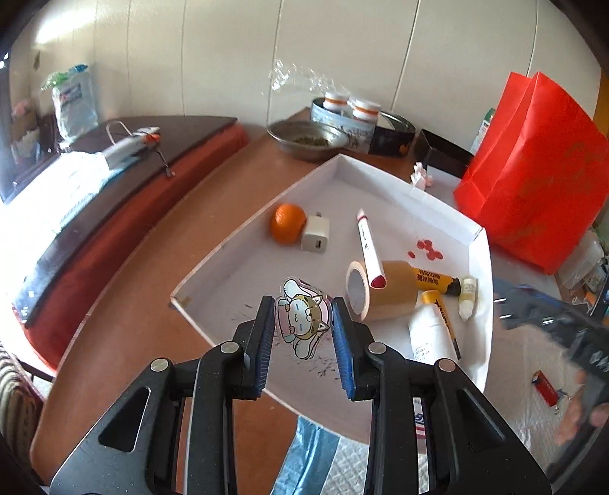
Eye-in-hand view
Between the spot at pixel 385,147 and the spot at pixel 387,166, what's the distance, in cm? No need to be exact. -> Roughly 5 cm.
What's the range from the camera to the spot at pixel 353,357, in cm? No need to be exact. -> Roughly 8 cm.
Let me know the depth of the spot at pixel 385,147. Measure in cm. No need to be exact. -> Roughly 43 cm.
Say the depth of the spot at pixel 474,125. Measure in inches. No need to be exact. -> Roughly 20 in.
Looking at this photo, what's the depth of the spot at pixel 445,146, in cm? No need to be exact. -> Roughly 51 cm.
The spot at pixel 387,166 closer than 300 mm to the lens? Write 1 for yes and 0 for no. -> 0
